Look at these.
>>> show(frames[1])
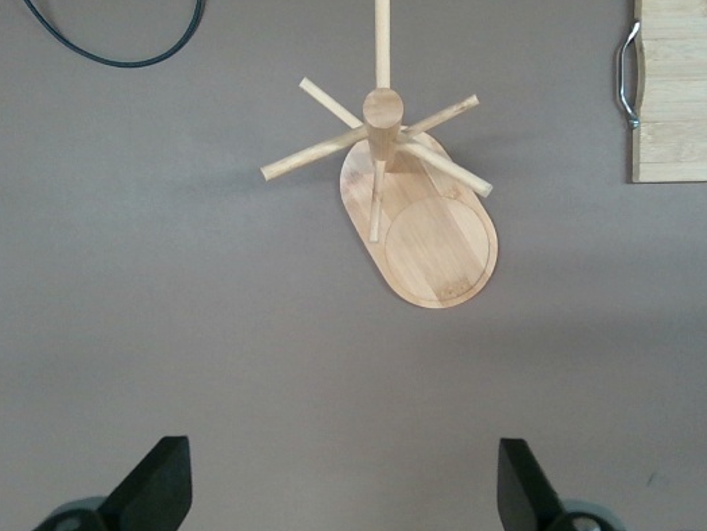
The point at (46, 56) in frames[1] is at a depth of 60.7cm.
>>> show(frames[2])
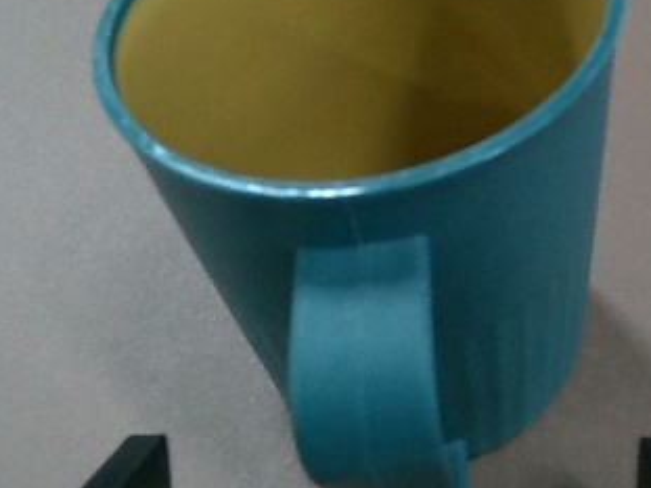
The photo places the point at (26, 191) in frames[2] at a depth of 25.7cm.
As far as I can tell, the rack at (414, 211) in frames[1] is 59.2cm from the camera.
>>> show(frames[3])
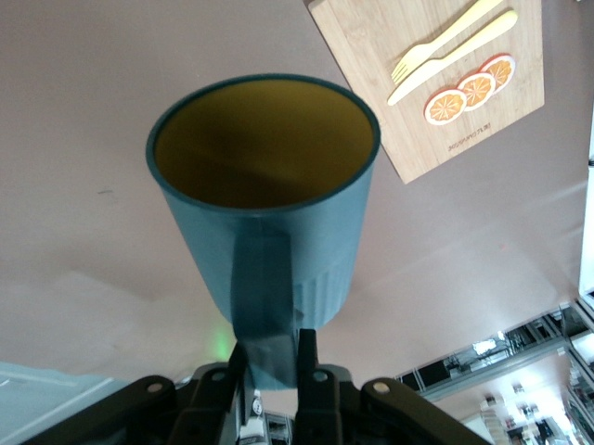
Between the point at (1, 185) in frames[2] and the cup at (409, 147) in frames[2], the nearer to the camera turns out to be the cup at (409, 147) in frames[2].
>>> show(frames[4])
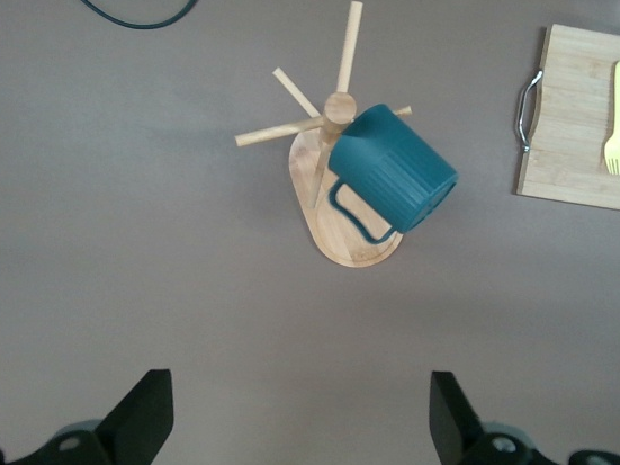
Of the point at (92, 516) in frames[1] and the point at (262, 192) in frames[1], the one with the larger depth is the point at (262, 192) in frames[1].
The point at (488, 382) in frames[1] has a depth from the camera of 61.5cm.
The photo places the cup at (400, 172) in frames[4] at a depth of 37.2cm.
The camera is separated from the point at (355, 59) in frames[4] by 60.6cm.
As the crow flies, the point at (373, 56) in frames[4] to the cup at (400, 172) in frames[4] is 30.4cm.
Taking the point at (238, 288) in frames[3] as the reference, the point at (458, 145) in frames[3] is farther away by 47.4cm.
